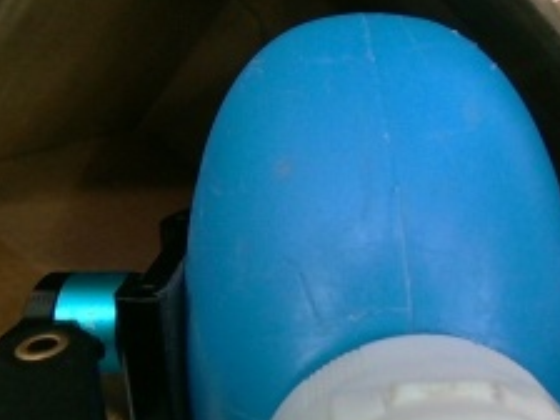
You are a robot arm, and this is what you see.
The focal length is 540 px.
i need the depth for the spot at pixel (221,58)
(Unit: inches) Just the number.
9.0

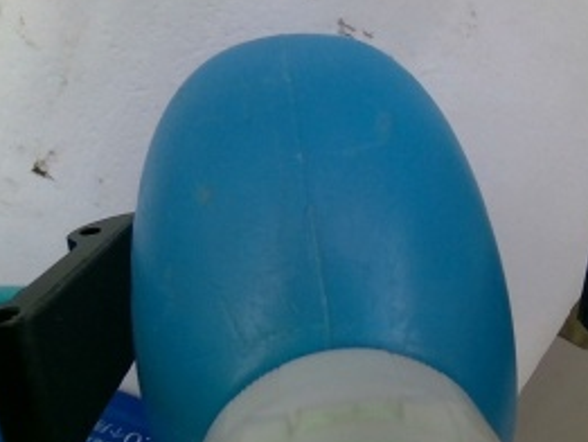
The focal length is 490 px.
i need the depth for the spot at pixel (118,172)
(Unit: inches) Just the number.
8.6

